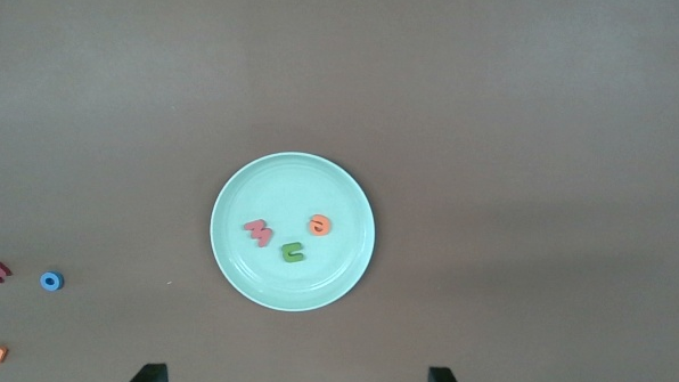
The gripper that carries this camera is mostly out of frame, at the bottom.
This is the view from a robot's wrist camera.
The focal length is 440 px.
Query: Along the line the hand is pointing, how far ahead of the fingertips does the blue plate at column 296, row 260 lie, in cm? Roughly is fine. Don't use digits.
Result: thirty-nine centimetres
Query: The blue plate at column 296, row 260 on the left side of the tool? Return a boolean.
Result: true
